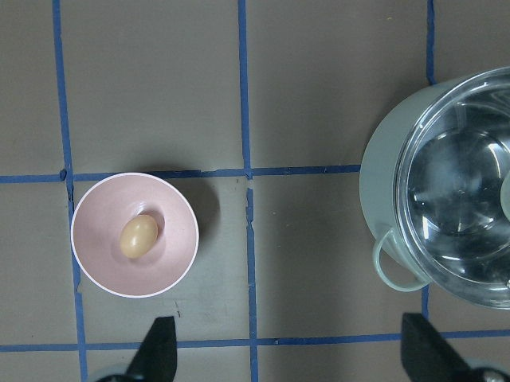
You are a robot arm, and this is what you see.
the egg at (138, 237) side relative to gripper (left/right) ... Left
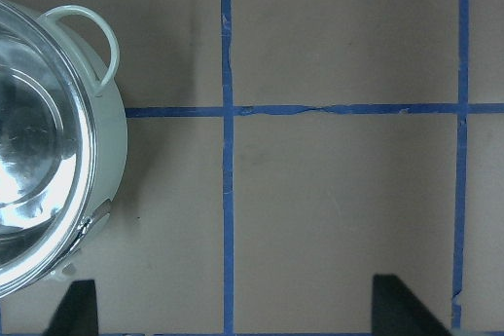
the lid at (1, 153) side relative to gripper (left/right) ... Left
